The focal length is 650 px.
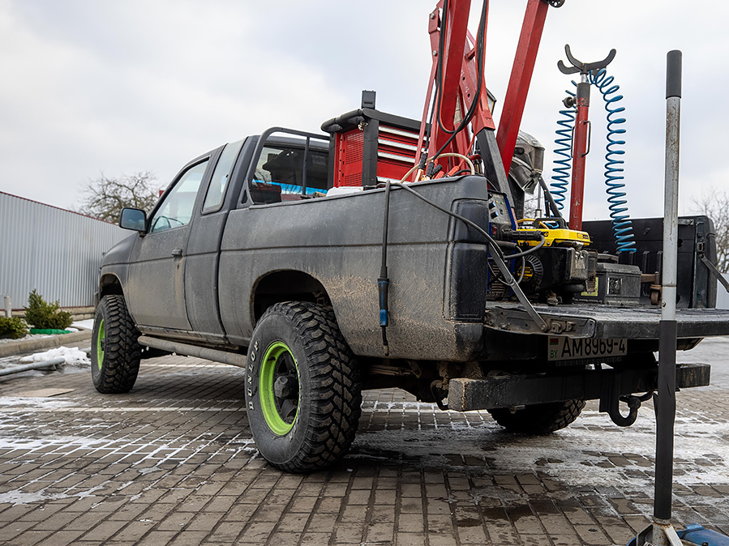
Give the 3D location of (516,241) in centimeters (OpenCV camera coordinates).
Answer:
(88, -19, 371)

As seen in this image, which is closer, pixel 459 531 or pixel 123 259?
pixel 459 531

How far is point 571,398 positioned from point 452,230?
1.12m

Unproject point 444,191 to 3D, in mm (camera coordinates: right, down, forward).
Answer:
(394, -396, 3163)

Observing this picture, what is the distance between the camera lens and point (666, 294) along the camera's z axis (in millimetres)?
2250

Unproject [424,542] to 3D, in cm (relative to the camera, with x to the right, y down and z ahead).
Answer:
(27, 120, 287)

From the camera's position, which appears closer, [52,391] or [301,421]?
[301,421]

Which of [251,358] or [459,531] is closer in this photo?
[459,531]

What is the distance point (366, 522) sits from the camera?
3.13 metres

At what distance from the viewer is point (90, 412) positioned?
6008 mm

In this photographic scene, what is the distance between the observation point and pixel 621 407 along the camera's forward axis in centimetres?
631

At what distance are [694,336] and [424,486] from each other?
1696mm

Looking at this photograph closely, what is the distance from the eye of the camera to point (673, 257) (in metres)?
2.23

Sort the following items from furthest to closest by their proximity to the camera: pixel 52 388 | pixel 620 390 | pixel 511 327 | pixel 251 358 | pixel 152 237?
pixel 52 388
pixel 152 237
pixel 251 358
pixel 620 390
pixel 511 327

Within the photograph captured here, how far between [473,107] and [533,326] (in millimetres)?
2069

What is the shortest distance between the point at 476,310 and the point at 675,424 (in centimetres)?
371

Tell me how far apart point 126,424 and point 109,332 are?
146cm

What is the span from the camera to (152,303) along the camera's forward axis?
599 centimetres

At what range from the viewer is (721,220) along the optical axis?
130ft

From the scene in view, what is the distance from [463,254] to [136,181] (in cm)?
3463

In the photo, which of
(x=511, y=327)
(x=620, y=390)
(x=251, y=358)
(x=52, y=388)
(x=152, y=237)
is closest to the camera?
(x=511, y=327)

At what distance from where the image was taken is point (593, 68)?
16.0 ft

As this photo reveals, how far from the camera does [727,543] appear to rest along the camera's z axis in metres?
2.24
